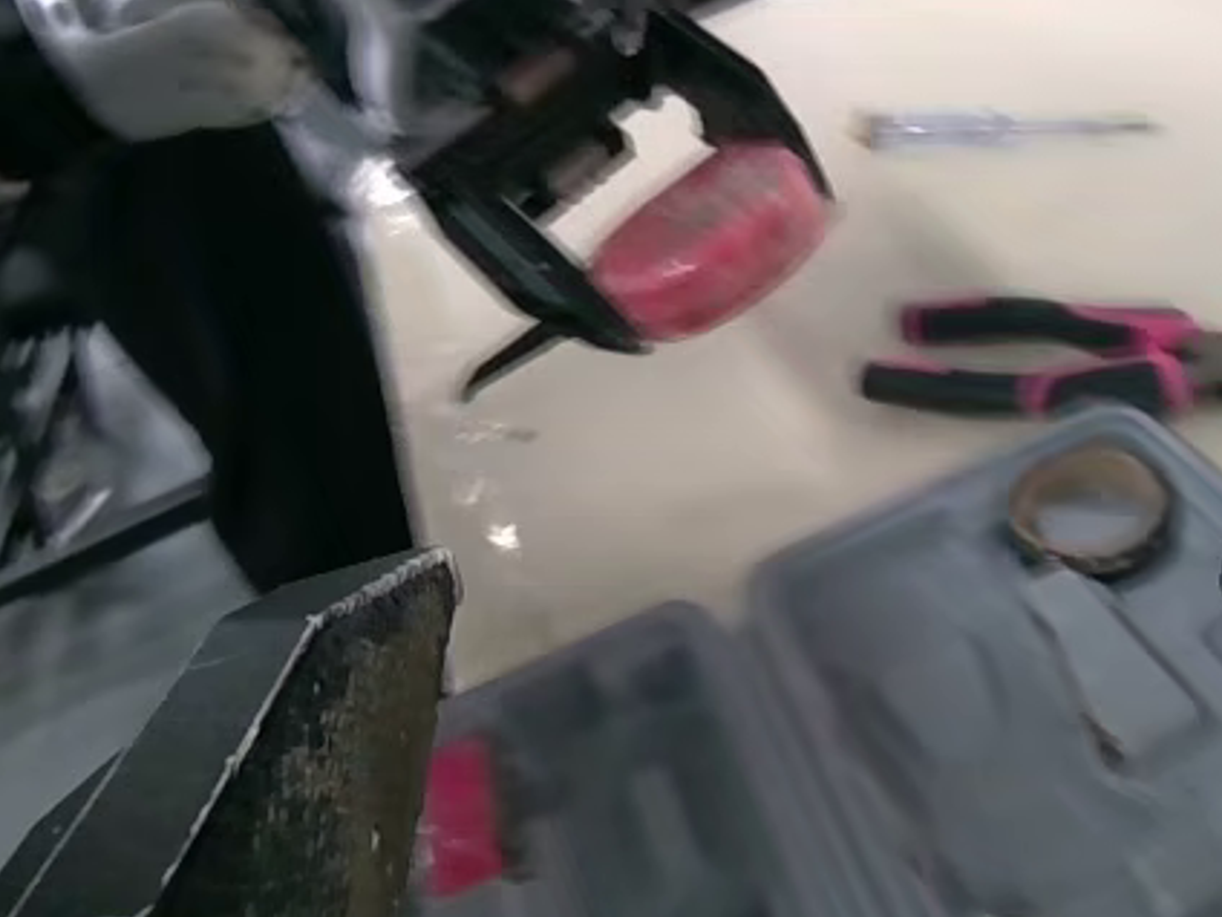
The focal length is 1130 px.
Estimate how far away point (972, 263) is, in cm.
41.0
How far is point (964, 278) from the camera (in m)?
0.40
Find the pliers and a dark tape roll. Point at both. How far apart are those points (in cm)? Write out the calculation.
Pliers: pixel (1157, 364), depth: about 31.7 cm
Dark tape roll: pixel (1099, 471), depth: about 29.6 cm
Offset in the image plane: about 3.9 cm
Depth offset = 31.7 - 29.6 = 2.1 cm
Total distance = sqrt(offset in the image plane^2 + depth offset^2) = sqrt(3.9^2 + 2.1^2) = 4.4 cm
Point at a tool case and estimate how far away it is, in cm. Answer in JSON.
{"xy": [900, 892], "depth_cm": 22.1}
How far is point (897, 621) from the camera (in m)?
0.28
